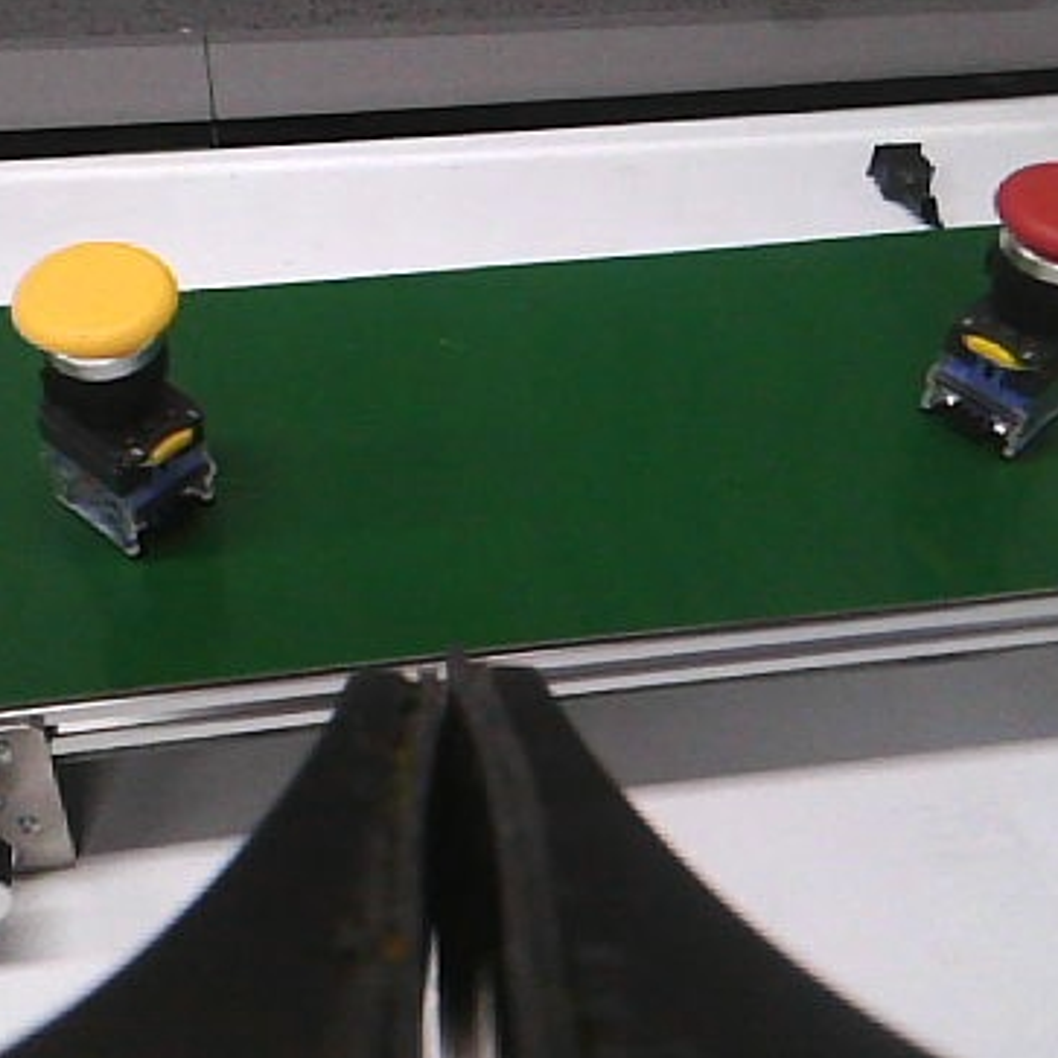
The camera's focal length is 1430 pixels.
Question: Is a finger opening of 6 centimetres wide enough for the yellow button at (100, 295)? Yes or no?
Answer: Yes.

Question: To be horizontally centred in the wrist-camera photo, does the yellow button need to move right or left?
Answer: Right.

